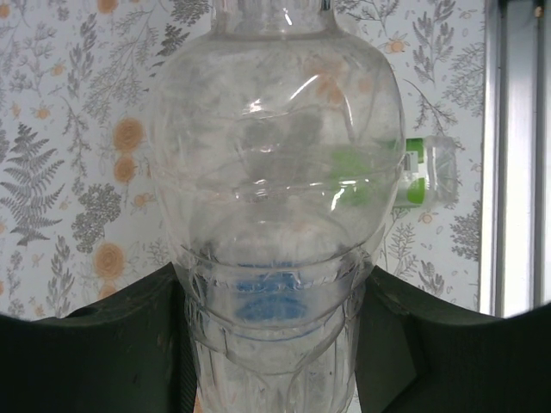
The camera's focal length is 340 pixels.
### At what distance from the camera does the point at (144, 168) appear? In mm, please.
Estimated at 382mm.

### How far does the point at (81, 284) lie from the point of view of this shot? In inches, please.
Looks like 15.3in.

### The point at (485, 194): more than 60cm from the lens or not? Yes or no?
No.

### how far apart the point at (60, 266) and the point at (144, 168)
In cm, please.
Best guess: 15.7cm.

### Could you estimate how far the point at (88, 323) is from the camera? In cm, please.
It's roughly 6.3cm from the lens.

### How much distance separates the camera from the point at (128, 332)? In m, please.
Maybe 0.067m.

